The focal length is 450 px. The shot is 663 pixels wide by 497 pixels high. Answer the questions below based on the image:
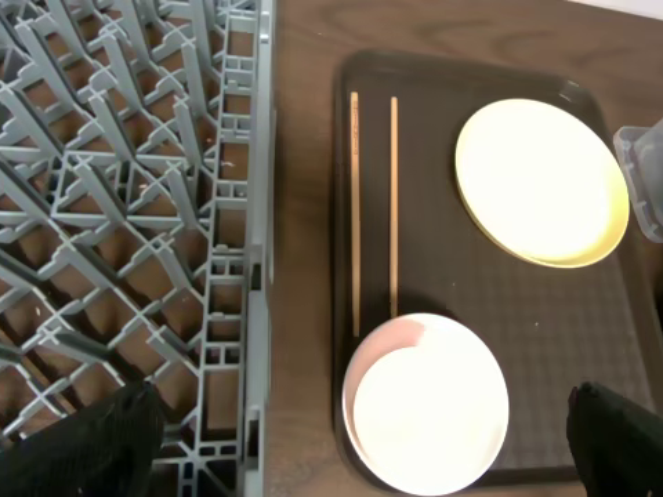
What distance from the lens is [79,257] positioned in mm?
278

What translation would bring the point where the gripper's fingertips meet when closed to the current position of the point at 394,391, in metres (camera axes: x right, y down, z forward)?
(0.043, 0.076, 0.247)

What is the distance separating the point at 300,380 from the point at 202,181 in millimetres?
180

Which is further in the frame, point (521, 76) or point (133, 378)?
point (521, 76)

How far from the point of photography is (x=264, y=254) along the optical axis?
0.269m

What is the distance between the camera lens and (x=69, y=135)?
383 mm

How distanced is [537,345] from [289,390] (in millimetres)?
214

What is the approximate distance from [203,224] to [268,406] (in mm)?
149

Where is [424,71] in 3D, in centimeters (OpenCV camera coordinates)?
(9.8, -18.7, 46.7)

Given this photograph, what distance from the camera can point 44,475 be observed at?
63mm

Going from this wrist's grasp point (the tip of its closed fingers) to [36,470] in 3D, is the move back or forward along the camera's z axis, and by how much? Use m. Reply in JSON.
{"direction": "back", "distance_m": 0.034}

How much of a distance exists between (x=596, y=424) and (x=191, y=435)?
0.289 metres

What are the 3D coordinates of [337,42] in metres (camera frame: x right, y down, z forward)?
(0.007, -0.217, 0.471)

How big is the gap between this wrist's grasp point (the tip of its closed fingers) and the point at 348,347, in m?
0.265

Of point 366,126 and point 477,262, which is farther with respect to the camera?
point 366,126

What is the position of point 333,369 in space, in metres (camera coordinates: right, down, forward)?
(0.002, 0.094, 0.351)

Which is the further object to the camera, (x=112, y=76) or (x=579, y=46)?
(x=579, y=46)

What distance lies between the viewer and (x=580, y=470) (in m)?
0.089

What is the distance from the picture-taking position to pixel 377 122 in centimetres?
43.6

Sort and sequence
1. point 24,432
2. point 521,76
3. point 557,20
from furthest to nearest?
point 557,20 > point 521,76 > point 24,432

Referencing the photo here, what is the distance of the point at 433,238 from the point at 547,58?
289 millimetres

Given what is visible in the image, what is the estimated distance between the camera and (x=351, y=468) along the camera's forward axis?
12.84 inches

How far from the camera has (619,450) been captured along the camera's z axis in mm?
76

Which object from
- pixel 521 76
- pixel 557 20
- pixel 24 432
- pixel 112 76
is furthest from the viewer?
pixel 557 20

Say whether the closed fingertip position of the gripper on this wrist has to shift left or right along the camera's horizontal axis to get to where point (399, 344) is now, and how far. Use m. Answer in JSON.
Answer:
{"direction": "right", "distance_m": 0.044}

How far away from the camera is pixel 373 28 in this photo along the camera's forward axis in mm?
486

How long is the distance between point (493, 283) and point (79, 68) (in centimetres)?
41.1
